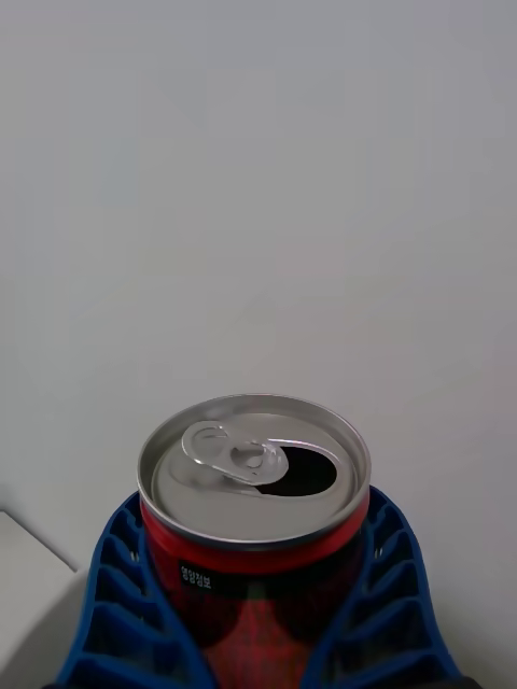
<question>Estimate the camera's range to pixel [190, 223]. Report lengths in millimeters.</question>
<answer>~268 millimeters</answer>
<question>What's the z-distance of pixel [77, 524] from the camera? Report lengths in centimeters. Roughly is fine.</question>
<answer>~46 centimeters</answer>
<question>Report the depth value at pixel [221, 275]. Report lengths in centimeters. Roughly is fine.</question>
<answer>~26 centimeters</answer>
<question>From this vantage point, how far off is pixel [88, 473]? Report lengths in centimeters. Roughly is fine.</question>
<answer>~42 centimeters</answer>
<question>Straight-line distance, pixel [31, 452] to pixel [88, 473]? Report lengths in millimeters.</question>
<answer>~111 millimeters</answer>
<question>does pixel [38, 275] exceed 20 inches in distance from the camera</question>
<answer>no</answer>
